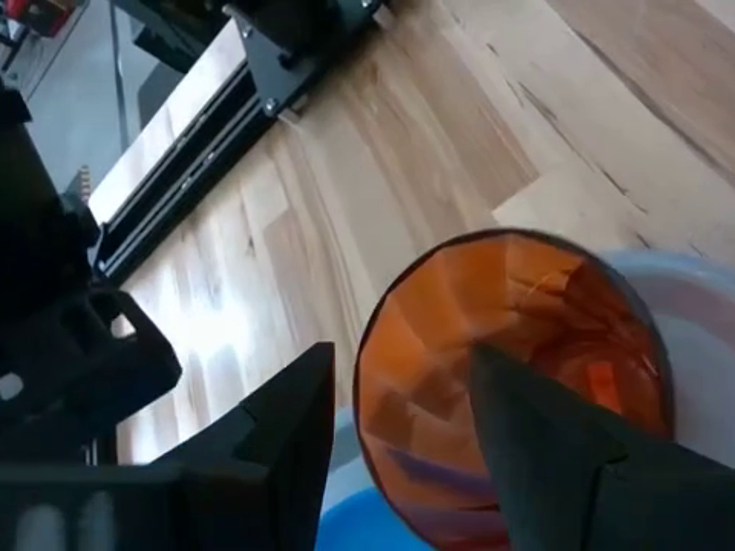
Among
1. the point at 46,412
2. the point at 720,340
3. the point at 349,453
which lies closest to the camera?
the point at 46,412

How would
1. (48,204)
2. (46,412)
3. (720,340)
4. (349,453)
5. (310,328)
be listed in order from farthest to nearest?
1. (310,328)
2. (349,453)
3. (720,340)
4. (48,204)
5. (46,412)

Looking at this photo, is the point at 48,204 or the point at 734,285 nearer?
the point at 48,204

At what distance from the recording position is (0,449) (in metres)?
0.117

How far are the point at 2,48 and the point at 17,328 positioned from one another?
21.112 feet

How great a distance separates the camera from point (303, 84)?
1.250 ft

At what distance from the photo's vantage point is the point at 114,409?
13.5 centimetres

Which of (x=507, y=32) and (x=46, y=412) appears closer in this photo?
(x=46, y=412)

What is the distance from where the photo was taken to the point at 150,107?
2675 millimetres

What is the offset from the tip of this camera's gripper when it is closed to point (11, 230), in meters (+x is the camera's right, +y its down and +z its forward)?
(-0.119, -0.034, 0.041)

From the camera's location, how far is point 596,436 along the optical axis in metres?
0.065

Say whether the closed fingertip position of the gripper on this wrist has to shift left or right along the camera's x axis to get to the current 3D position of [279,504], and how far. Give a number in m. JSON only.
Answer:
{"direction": "left", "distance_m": 0.020}

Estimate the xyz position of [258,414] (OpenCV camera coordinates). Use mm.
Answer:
(-16, 20, 71)

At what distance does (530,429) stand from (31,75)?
5643 mm

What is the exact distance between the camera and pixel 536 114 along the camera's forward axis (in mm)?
272

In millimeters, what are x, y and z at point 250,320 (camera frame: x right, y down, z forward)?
(-91, 35, 385)

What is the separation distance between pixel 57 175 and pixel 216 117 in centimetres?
358.3

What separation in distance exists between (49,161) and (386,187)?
4037mm

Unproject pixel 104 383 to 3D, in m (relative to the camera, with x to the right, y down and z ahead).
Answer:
(-0.070, 0.029, 0.130)

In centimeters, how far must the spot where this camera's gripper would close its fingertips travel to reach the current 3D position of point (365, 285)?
21.1

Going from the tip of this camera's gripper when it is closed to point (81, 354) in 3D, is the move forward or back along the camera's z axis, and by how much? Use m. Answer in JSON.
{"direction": "forward", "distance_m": 0.021}

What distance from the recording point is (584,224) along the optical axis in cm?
24.1

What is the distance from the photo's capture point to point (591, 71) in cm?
25.8

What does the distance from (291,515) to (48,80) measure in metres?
5.076

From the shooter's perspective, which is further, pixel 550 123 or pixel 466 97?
pixel 466 97

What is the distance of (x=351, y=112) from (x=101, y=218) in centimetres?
38.0

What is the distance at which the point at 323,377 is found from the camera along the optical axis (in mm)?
86
